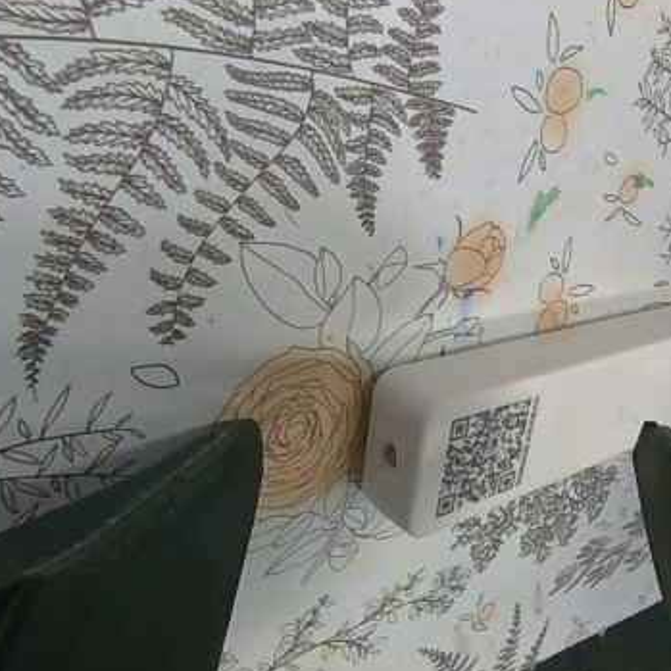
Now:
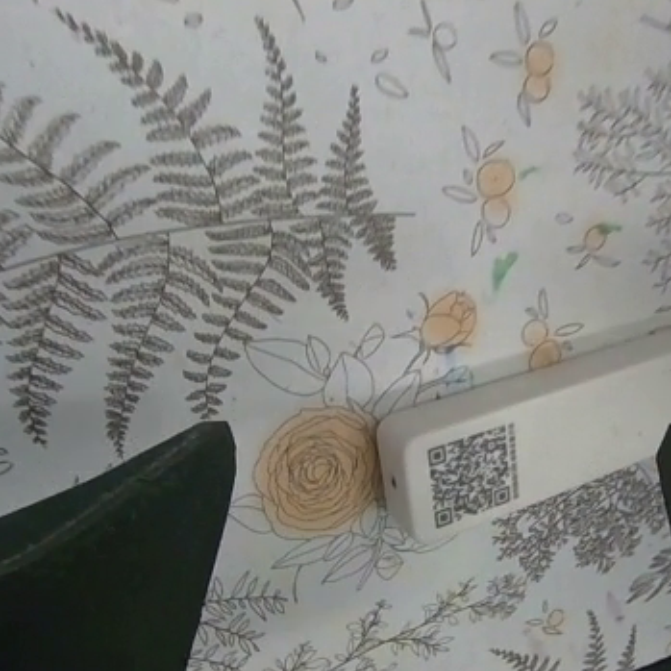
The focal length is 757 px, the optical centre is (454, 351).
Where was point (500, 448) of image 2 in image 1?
[520, 426]
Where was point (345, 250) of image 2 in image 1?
[391, 139]
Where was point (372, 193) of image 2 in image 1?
[439, 69]
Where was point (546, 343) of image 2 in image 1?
[558, 302]
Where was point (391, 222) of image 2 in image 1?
[449, 115]
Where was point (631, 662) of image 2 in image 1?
[536, 656]
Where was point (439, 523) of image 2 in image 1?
[439, 512]
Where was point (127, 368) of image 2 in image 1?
[70, 251]
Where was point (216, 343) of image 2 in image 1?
[204, 235]
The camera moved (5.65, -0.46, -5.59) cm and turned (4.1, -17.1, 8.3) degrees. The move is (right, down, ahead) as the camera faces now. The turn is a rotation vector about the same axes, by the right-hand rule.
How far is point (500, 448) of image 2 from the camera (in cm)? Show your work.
In image 1: (520, 426)
Lens distortion: small
Corrected for the turn = (520, 426) rotated by (-4.1, 17.1, -8.3) degrees = (778, 461)
Shift in x = 778 − 500 = 278 px
Pixels from centre = 778 − 454 = 324 px
Depth = (focal length × move right − pixels from centre × move ahead) ÷ shift = (757 × 5.65 − 324 × (-5.59)) ÷ 278 = (4277.05 − (-1811.16)) ÷ 278 = 6088.21 ÷ 278 = 21.9 cm
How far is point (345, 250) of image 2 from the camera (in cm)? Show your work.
In image 1: (391, 139)
Lens distortion: small
Corrected for the turn = (391, 139) rotated by (-4.1, 17.1, -8.3) degrees = (592, 189)
Shift in x = 592 − 345 = 247 px
Pixels from centre = 592 − 454 = 138 px
Depth = (focal length × move right − pixels from centre × move ahead) ÷ shift = (757 × 5.65 − 138 × (-5.59)) ÷ 247 = (4277.05 − (-771.42)) ÷ 247 = 5048.47 ÷ 247 = 20.4 cm
